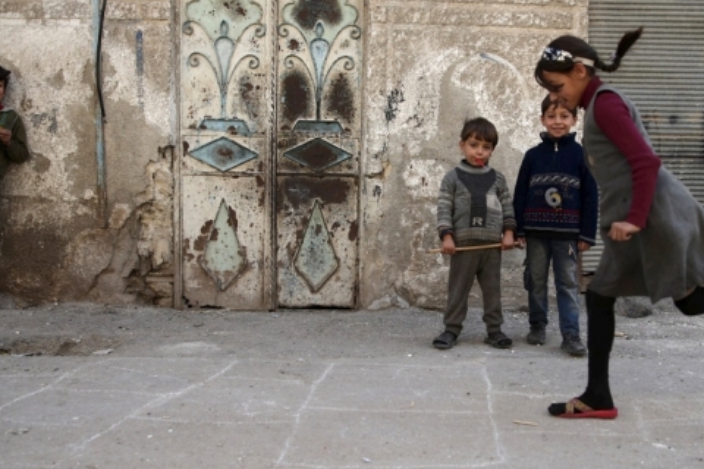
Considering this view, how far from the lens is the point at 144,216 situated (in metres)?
5.89

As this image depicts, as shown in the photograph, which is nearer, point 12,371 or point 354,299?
point 12,371

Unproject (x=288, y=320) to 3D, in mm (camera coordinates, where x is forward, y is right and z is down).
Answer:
(5677, -416, 562)

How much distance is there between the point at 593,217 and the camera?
15.7 ft

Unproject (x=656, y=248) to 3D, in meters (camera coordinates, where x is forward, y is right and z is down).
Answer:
(3.34, 1.19, 0.05)

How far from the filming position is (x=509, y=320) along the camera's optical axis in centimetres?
564

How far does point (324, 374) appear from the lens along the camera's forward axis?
14.4 feet

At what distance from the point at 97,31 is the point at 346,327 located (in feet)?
8.38

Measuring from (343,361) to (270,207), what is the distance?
5.15 feet

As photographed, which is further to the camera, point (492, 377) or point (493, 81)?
point (493, 81)

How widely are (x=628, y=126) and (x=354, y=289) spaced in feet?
9.65

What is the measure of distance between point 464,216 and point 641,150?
5.57 feet

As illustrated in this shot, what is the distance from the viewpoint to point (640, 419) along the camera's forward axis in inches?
141

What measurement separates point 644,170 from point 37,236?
13.8 ft

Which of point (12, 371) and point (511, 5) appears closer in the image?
point (12, 371)

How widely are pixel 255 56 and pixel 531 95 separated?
6.10ft

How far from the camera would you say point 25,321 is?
556 centimetres

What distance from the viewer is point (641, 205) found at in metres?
3.25

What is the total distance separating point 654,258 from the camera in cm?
335

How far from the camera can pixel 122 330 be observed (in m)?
5.40

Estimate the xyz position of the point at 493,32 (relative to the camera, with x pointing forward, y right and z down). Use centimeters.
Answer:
(566, 94, -133)
